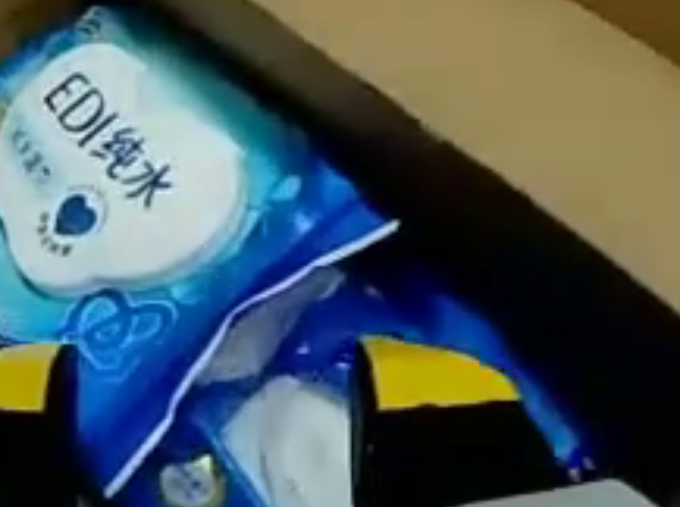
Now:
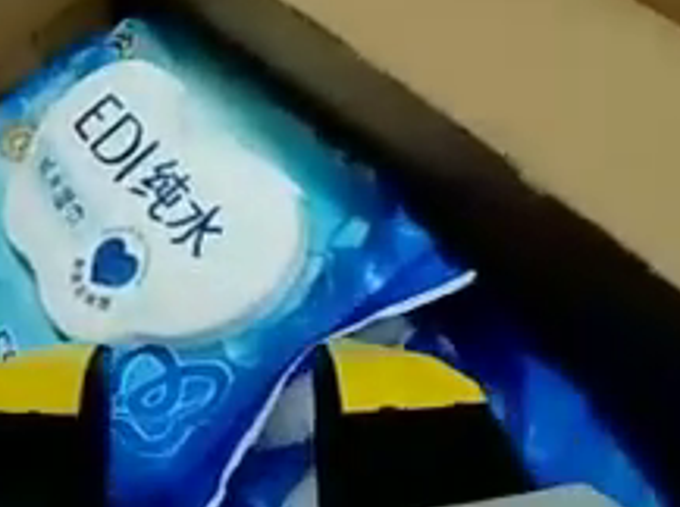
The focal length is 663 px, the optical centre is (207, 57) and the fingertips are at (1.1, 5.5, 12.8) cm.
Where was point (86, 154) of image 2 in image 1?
[54, 124]
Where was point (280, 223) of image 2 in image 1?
[223, 180]
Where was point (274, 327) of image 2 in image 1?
[215, 270]
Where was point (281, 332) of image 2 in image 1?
[221, 275]
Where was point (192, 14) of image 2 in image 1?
[155, 1]
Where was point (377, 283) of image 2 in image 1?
[305, 228]
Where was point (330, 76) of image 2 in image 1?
[273, 55]
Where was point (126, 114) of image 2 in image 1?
[91, 89]
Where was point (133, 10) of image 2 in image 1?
out of view
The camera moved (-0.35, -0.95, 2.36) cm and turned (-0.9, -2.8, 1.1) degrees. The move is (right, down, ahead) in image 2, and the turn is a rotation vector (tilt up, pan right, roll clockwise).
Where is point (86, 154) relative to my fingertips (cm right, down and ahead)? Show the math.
Same point in image 1: (54, 124)
Lens distortion: small
Without the rotation = (54, 124) rotated by (0.9, 2.8, -1.1) degrees = (89, 115)
Disparity in y = 115 − 154 = -39 px
Pixels from centre = 115 − 57 = 58 px
Depth = (focal length × move down − pixels from centre × move ahead) / disparity = (663 × (-0.95) − 58 × 2.36) / (-39) = (-629.85 − 136.88) / (-39) = -766.73 / (-39) = 19.7 cm
Right of the camera ≈ -3.7 cm
Down from the camera ≈ 3.0 cm
Offset = (right, down, depth) − fingertips = (-3.7, 3.0, 19.7) − (1.1, 5.5, 12.8) = (-4.8, -2.5, 6.9) cm
If I closed now, would that point be between the fingertips? no
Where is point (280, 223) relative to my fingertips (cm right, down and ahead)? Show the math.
Same point in image 1: (223, 180)
Lens distortion: small
Without the rotation = (223, 180) rotated by (0.9, 2.8, -1.1) degrees = (258, 169)
Disparity in y = 169 − 223 = -54 px
Pixels from centre = 169 − 57 = 112 px
Depth = (focal length × move down − pixels from centre × move ahead) / disparity = (663 × (-0.95) − 112 × 2.36) / (-54) = (-629.85 − 264.32) / (-54) = -894.17 / (-54) = 16.6 cm
Right of the camera ≈ 1.9 cm
Down from the camera ≈ 4.3 cm
Offset = (right, down, depth) − fingertips = (1.9, 4.3, 16.6) − (1.1, 5.5, 12.8) = (0.8, -1.2, 3.8) cm
If I closed now, would that point be between the fingertips? no
